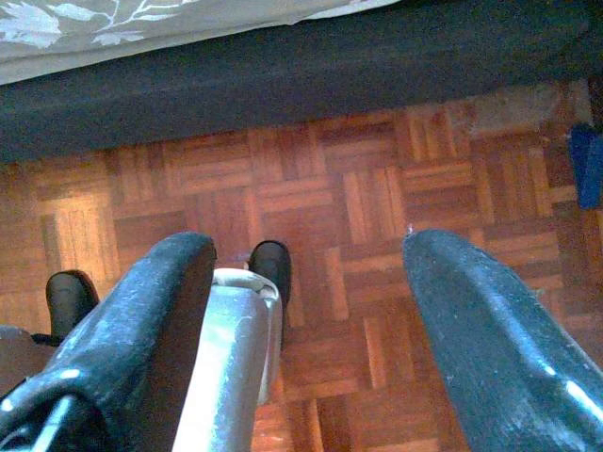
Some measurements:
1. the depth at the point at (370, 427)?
26.5 in
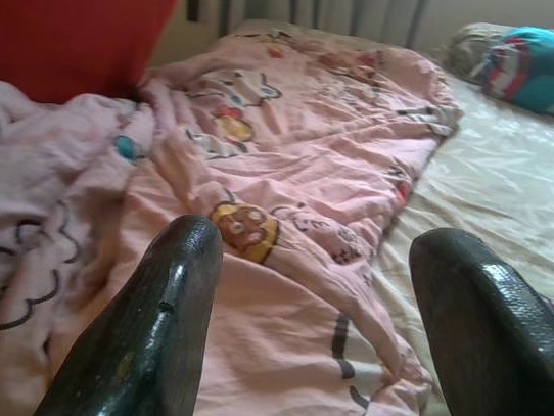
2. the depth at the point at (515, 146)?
35.7 in
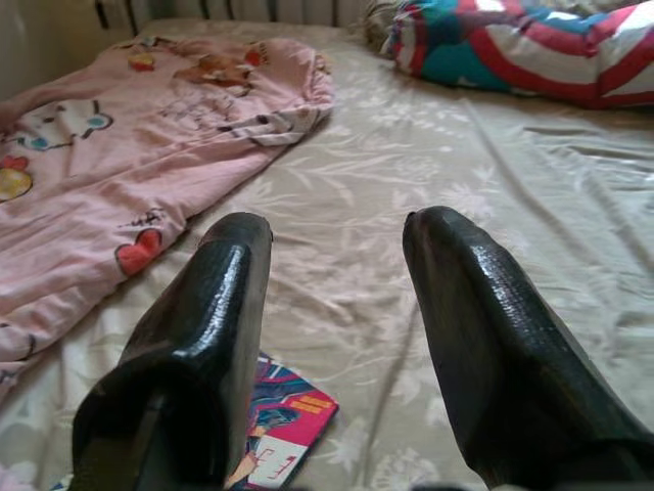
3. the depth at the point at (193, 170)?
25.8 in
